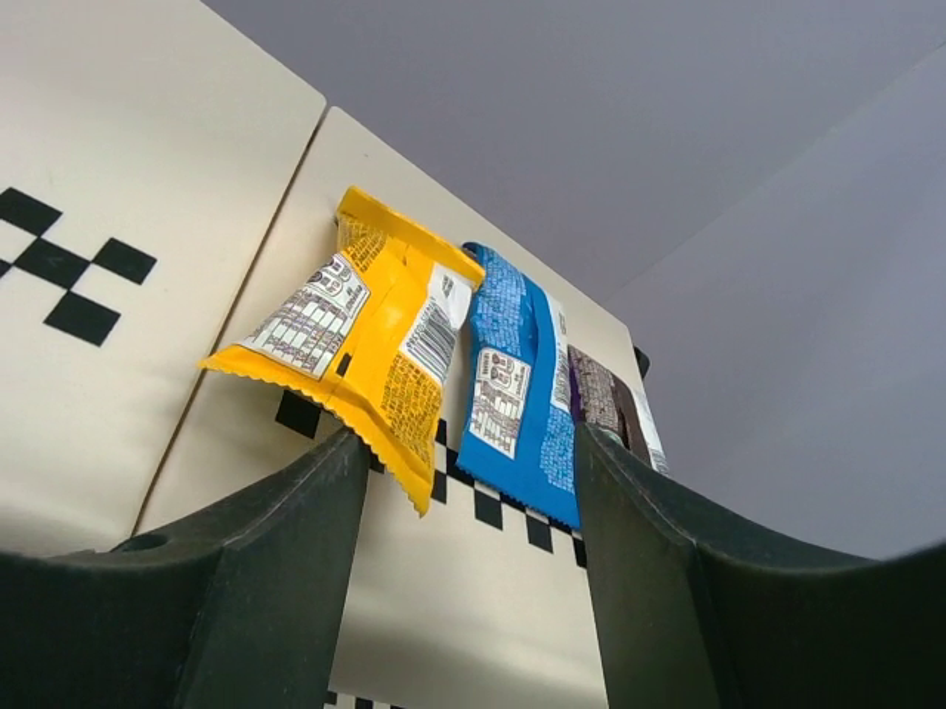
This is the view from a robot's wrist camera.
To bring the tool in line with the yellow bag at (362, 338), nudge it left.
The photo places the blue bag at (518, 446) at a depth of 0.219 m.
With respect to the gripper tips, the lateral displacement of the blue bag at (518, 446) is 0.018 m right.
